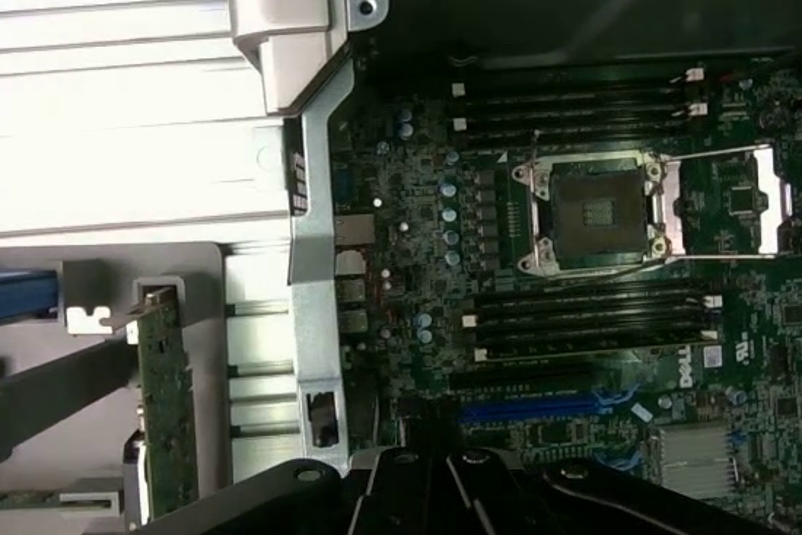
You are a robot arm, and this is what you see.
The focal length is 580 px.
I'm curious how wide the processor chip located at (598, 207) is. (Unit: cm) 5.7 cm or so.
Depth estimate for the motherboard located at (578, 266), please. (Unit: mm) It's 353 mm away.
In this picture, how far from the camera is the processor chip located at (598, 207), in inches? Looks like 13.9 in.
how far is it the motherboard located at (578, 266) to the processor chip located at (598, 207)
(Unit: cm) Just about 3.8 cm.
